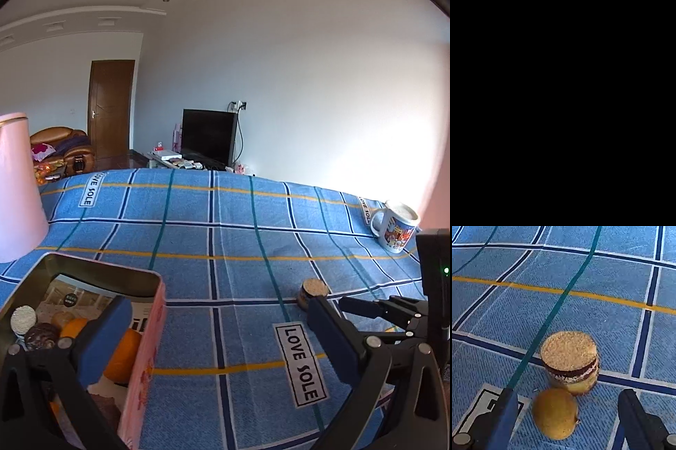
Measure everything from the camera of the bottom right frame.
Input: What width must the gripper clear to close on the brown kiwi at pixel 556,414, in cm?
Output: 2.6 cm
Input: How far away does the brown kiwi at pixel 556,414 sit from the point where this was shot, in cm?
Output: 11.6 cm
